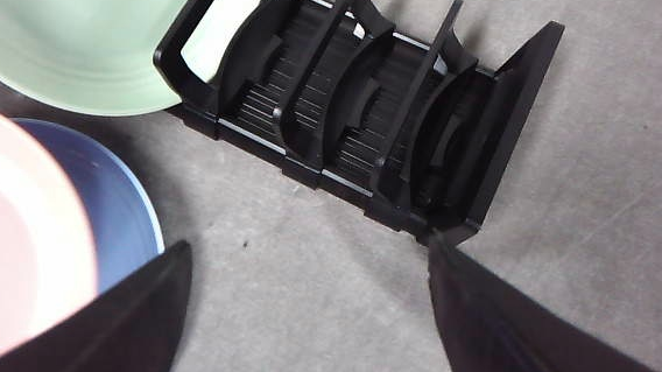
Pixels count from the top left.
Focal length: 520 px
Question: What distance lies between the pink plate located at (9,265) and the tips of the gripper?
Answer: About 9.4 in from the pink plate located at (9,265).

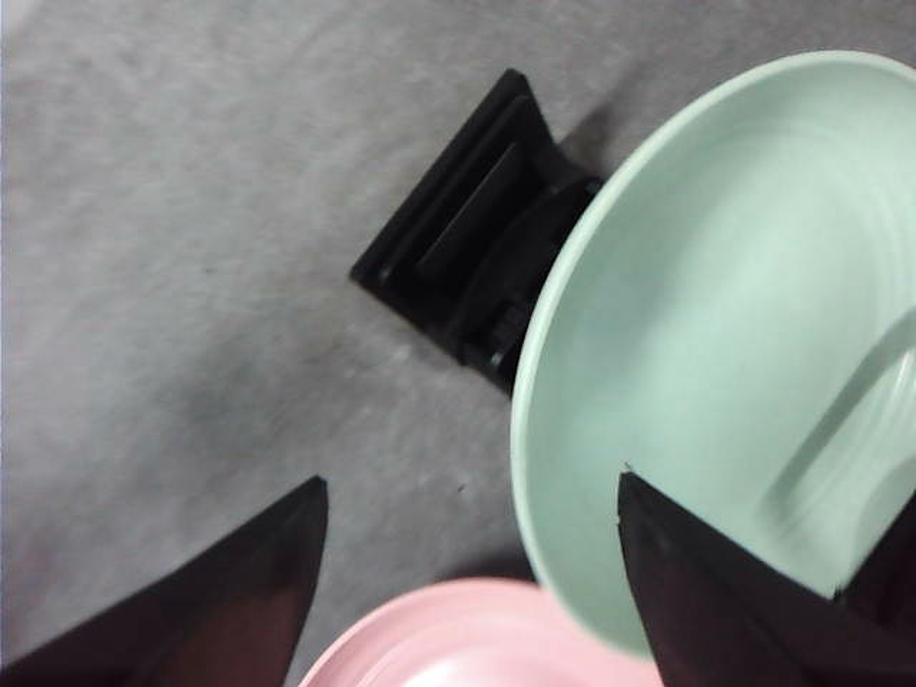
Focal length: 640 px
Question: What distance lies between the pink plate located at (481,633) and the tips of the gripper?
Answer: About 7.7 in from the pink plate located at (481,633).

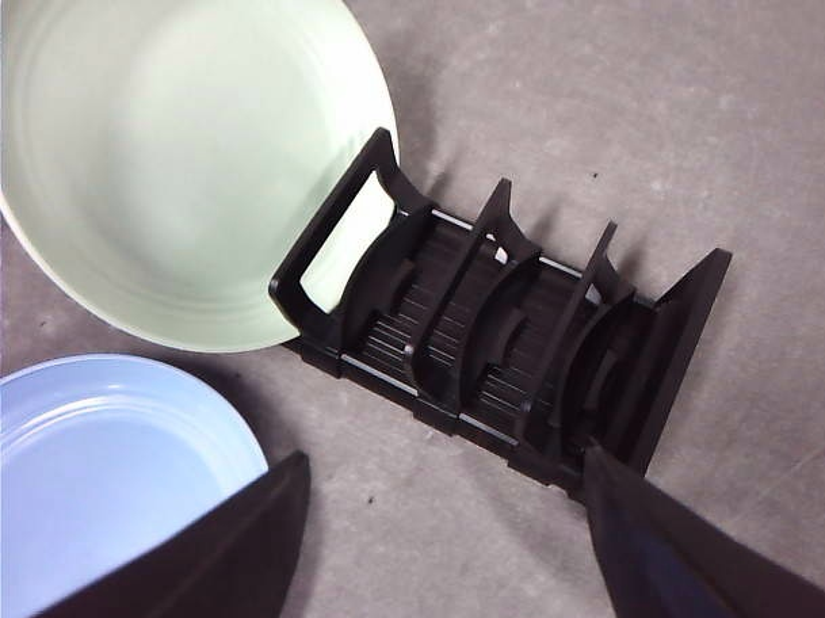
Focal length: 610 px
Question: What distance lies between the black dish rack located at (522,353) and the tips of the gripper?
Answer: About 8.4 in from the black dish rack located at (522,353).

